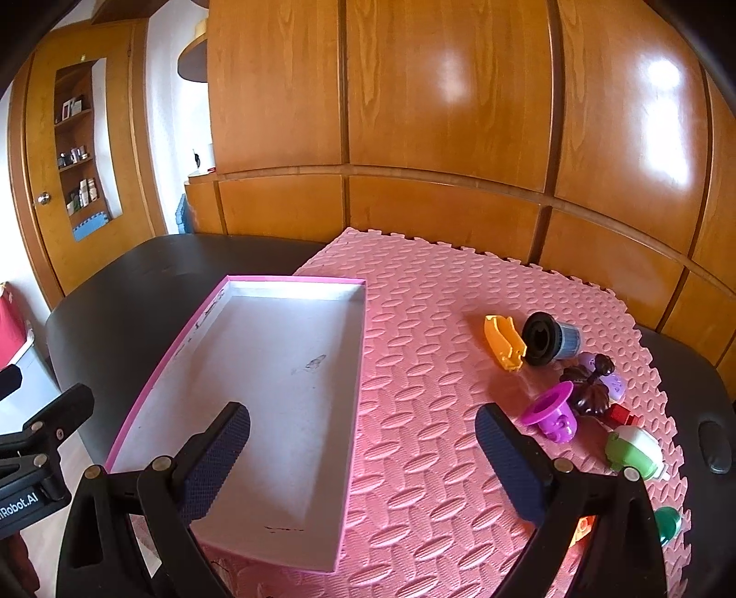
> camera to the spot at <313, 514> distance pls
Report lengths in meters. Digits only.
0.160
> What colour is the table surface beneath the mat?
The table surface is black.
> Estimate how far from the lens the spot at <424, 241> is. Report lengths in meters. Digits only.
0.513
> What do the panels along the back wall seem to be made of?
Varnished wood
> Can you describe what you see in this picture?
A shallow open box and a group of small colourful objects sit on a table partly covered by a textured mat, with brown panels behind and dark gripper jaws in the foreground.
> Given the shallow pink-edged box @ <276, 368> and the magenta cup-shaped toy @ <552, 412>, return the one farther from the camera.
shallow pink-edged box
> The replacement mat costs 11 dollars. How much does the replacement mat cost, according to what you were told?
11 dollars
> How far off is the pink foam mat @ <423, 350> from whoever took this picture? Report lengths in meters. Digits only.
0.293
